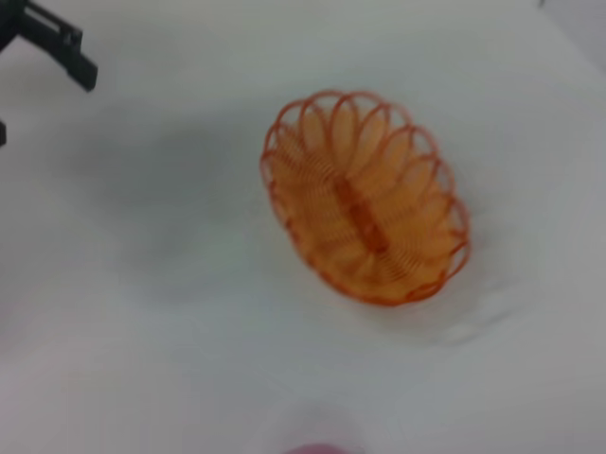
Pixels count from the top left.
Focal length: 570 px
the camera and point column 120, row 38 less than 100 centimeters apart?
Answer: yes
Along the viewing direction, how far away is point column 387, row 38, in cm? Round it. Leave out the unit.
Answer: 51
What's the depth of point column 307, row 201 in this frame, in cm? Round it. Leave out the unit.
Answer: 43
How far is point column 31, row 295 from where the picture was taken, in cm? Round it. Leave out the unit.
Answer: 41
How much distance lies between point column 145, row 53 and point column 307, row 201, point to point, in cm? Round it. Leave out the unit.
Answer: 22
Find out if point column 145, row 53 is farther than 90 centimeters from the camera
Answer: no
